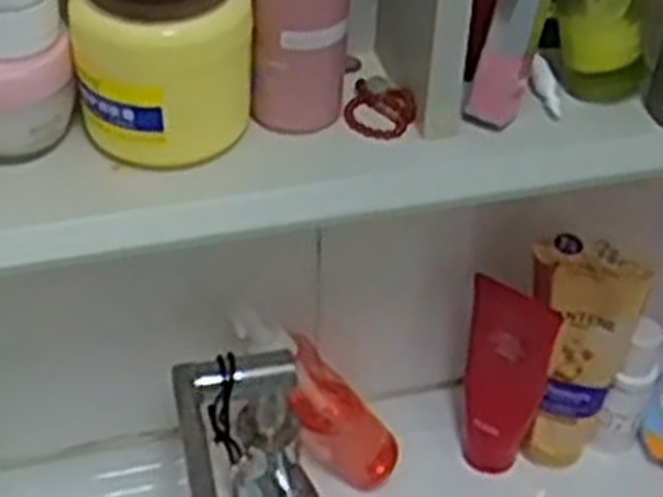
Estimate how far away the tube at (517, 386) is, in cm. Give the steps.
Edges: (517, 289), (496, 474)
True size ≈ 12.3 cm
Size in the image = sqrt((517 - 496)^2 + (474 - 289)^2) = 186 px
Focal length ≈ 1120 px
Depth = focal length * true size / size in the image = 1120 * 12.3 / 186 = 74.1 cm
